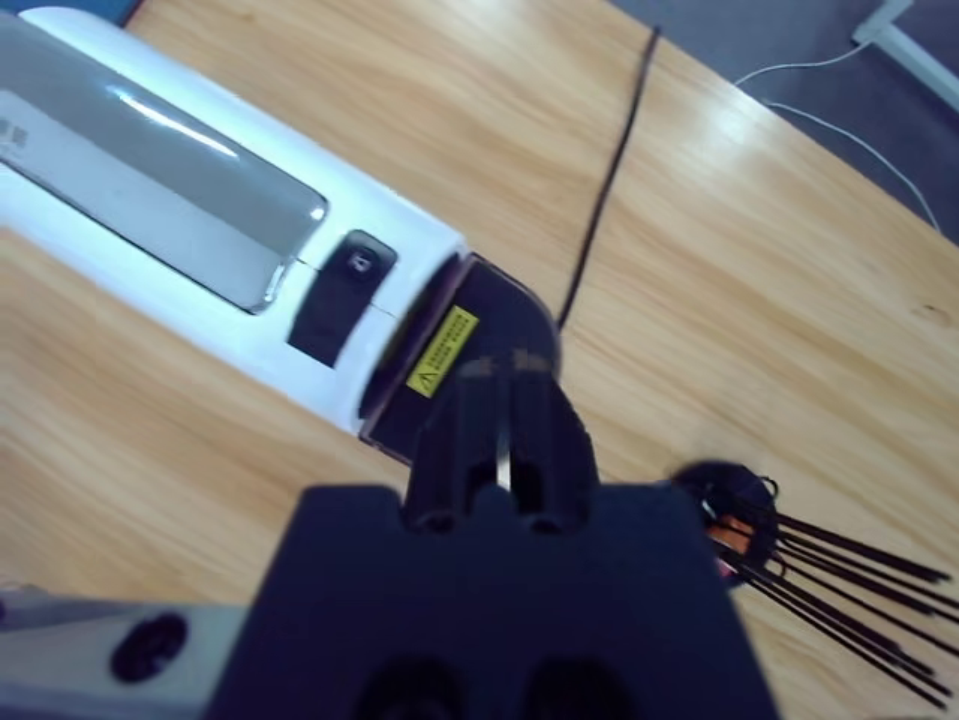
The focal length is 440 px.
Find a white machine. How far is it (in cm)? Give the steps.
Location: (198, 209)
Edge pixels: (186, 336), (306, 139)
Apparent span = √((306 - 186)² + (336 - 139)²) = 231 px
Actual span ≈ 9.0 cm
Depth = focal length × actual span / apparent span = 440 × 9.0 / 231 = 17.1 cm
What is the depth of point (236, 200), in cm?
15.7
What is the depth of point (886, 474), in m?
0.406
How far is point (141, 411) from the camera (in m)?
0.358
